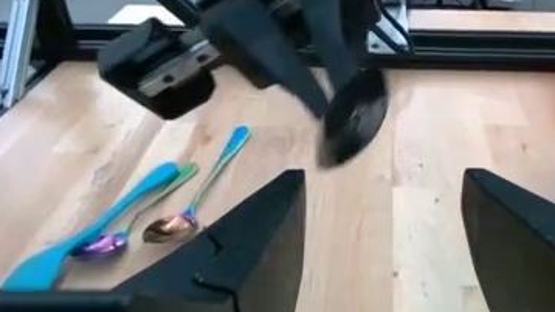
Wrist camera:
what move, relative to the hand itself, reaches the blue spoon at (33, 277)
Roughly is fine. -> Looks like 0.22 meters left, 0.18 meters down and 0.18 meters forward.
